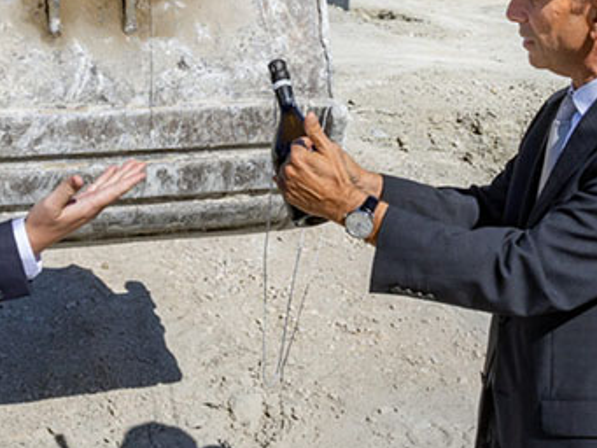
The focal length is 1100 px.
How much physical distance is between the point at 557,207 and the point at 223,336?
3701 mm

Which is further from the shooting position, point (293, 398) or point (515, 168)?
point (293, 398)

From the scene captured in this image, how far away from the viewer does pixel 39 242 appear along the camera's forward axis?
2040 mm

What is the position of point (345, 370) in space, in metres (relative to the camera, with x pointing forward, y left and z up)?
(5.48, -0.23, -0.72)

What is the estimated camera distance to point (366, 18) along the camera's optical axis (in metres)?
18.2

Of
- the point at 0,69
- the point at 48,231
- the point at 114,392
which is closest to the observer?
the point at 48,231

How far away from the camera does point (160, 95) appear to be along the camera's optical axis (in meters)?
3.85

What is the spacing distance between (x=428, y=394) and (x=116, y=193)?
345 cm

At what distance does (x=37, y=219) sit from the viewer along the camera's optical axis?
202cm

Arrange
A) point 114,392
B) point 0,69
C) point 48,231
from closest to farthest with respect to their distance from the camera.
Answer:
point 48,231 < point 0,69 < point 114,392

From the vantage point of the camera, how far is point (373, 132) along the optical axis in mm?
10216

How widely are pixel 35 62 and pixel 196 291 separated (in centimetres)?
261

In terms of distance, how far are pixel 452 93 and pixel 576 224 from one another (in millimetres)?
10067

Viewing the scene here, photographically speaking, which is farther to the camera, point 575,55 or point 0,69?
point 0,69

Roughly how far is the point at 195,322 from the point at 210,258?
866mm

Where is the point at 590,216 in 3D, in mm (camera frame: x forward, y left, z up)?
(2106, -557, 16)

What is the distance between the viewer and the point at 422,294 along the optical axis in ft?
7.36

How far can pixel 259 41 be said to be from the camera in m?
3.99

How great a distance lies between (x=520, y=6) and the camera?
2282 mm

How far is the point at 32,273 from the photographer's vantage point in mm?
2023

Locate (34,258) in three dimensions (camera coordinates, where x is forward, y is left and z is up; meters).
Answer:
(2.04, 0.49, -0.06)

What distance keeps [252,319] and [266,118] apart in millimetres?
2241

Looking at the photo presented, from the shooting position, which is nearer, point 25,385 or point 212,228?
point 212,228
